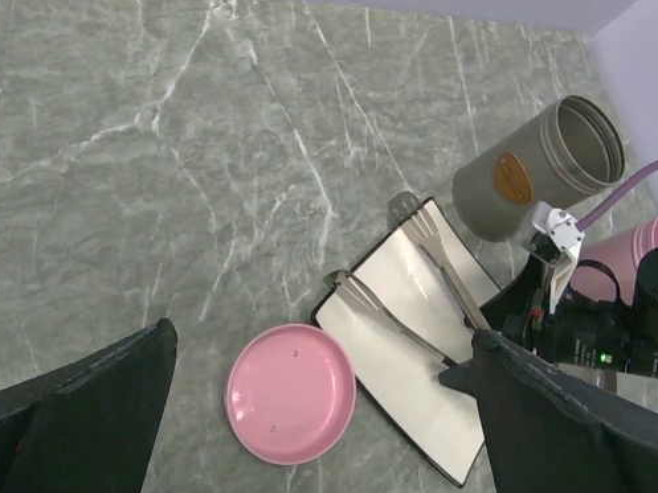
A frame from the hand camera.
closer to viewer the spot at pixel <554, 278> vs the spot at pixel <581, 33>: the spot at pixel <554, 278>
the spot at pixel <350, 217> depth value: 21.3 inches
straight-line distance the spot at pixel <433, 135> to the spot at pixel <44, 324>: 18.6 inches
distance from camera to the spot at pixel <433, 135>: 25.4 inches
